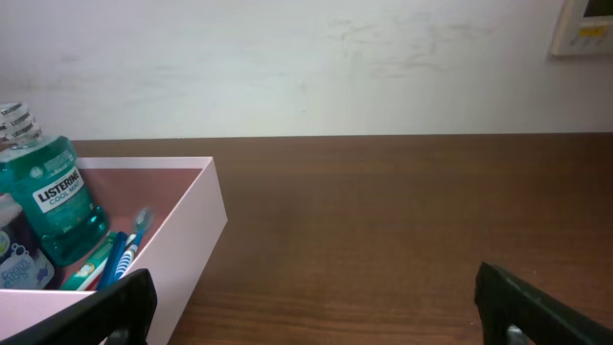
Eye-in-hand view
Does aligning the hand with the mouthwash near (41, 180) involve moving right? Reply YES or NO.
NO.
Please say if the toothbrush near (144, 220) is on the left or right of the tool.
Left.
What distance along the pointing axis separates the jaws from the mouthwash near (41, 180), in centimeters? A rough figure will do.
About 20 cm.
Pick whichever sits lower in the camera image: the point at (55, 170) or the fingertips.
The fingertips.
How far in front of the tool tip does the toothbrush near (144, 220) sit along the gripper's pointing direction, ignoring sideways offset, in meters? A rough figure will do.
About 0.26 m.
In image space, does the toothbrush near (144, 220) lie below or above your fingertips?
Above.
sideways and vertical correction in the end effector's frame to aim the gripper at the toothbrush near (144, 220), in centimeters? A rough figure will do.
Left 20 cm, down 15 cm.
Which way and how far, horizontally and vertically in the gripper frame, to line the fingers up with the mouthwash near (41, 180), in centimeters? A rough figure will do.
Left 26 cm, down 6 cm.
